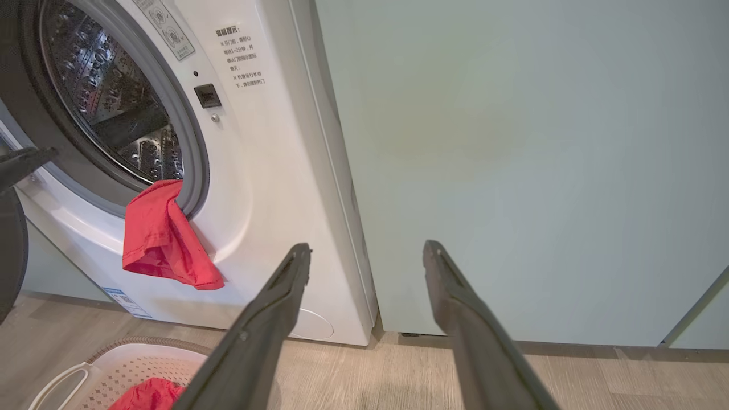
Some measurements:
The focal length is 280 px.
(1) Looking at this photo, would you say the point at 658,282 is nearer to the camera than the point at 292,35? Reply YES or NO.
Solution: NO.
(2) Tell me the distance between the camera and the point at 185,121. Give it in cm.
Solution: Approx. 30.3 cm.
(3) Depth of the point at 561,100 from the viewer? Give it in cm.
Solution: Approx. 21.6 cm.
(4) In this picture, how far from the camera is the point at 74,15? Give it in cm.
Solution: Approx. 38.5 cm.
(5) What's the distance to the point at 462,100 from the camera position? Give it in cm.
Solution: Approx. 22.8 cm.
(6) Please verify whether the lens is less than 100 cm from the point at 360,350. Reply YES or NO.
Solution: YES.
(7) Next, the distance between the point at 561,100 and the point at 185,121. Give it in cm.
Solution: Approx. 36.6 cm.
